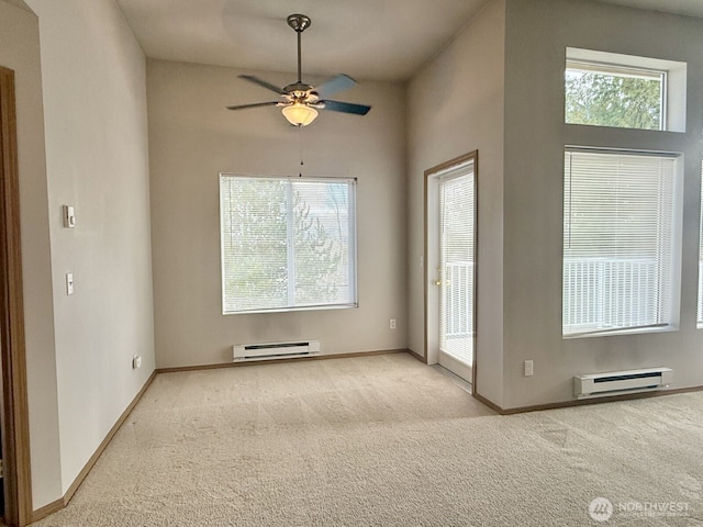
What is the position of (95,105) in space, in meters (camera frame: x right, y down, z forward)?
(-1.73, -1.06, 2.69)

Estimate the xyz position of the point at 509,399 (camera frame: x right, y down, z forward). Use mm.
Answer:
(1253, 1078, 3176)

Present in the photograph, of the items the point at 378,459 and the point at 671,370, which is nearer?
the point at 378,459

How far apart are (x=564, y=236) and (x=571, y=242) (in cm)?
13

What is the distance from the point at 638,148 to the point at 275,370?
13.3 feet

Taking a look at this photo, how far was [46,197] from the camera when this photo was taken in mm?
2004

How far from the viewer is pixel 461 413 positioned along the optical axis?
10.6 feet

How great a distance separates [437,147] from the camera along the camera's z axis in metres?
4.18

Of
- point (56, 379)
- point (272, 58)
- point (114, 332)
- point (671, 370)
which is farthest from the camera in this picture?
point (272, 58)

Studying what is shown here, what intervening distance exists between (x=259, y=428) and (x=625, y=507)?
2284mm

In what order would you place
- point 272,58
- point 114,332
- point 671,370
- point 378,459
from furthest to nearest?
1. point 272,58
2. point 671,370
3. point 114,332
4. point 378,459

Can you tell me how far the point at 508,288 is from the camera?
317 centimetres

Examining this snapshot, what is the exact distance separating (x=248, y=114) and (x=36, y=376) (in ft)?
11.0

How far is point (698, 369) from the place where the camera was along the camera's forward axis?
3689 millimetres

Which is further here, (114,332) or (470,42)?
(470,42)

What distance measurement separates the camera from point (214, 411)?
10.9 ft

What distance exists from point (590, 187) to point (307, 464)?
3.15m

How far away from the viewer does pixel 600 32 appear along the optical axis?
3.30 m

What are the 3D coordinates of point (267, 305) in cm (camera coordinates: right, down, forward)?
(-98, 49, 464)

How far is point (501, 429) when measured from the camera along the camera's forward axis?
292 centimetres

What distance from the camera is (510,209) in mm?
3156

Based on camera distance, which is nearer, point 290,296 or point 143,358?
point 143,358

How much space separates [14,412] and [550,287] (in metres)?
3.55
